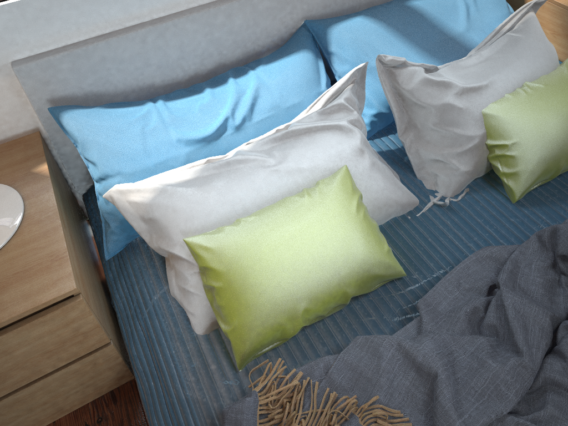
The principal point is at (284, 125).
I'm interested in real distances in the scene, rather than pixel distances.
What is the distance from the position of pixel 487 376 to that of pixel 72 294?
0.88m

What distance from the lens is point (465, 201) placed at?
1.43 meters

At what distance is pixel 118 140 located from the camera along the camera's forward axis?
1333 millimetres

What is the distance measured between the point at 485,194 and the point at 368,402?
2.43 feet

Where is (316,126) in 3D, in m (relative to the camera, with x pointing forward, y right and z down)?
(1.36, 0.09, 0.00)

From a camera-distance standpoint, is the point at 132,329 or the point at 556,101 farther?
the point at 556,101

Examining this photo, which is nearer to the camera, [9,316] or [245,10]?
[9,316]

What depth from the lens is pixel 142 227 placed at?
4.23 ft

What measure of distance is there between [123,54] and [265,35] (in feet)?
1.57

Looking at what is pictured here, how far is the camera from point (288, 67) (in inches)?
61.3

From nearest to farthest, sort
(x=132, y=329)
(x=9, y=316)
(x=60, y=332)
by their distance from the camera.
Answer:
(x=9, y=316)
(x=60, y=332)
(x=132, y=329)

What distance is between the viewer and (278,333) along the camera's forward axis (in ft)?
3.63

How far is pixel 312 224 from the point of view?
46.0 inches

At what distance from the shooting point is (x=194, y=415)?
1.06 metres

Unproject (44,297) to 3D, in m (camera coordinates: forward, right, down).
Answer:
(1.04, -0.52, 0.37)

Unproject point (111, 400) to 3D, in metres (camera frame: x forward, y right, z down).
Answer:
(1.36, -0.49, 0.78)

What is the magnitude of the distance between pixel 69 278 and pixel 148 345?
0.29 m

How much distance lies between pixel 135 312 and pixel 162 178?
0.37 m

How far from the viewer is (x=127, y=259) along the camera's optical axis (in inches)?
54.6

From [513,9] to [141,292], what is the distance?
1803 mm

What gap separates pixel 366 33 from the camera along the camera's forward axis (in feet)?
5.39

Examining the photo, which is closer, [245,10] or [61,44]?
[61,44]

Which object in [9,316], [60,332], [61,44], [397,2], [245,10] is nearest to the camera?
[9,316]
